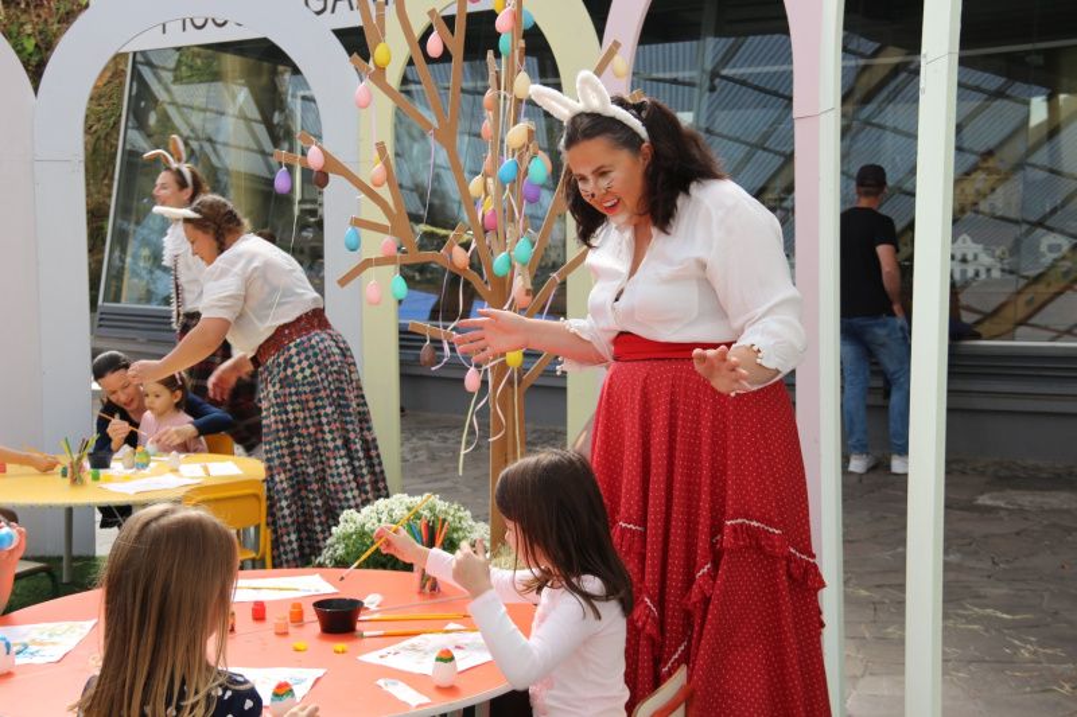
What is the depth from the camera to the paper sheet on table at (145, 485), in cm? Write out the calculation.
Edge pixels: (106, 490), (199, 478)
Physical span parallel to the image plane: about 37.2 cm
Span in pixels = sqrt((199 - 106)^2 + (490 - 478)^2) = 94 px
Focal length: about 1230 px
Depth = focal length * physical span / span in pixels = 1230 * 37.2 / 94 = 486.8 cm
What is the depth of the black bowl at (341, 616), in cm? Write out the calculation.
Edge pixels: (312, 607), (362, 607)
Physical span parallel to the image plane: about 10.9 cm
Span in pixels = 362 - 312 = 50 px
Depth = focal length * physical span / span in pixels = 1230 * 10.9 / 50 = 268.1 cm
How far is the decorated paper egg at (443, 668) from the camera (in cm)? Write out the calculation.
Edge pixels: (446, 647), (443, 688)
Physical span parallel to the image plane: about 7.9 cm
Span in pixels = sqrt((446 - 443)^2 + (688 - 647)^2) = 41 px
Depth = focal length * physical span / span in pixels = 1230 * 7.9 / 41 = 237.0 cm
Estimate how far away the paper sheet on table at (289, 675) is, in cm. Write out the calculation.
Edge pixels: (232, 670), (325, 670)
Physical span parallel to the image plane: about 18.2 cm
Span in pixels = 325 - 232 = 93 px
Depth = focal length * physical span / span in pixels = 1230 * 18.2 / 93 = 240.7 cm
